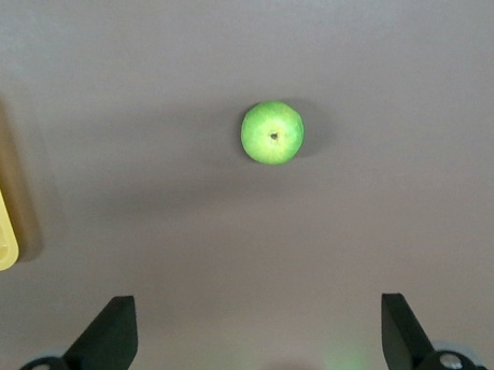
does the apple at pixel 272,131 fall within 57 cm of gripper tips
yep
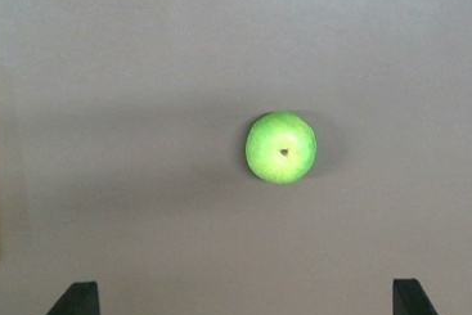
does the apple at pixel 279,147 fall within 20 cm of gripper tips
nope
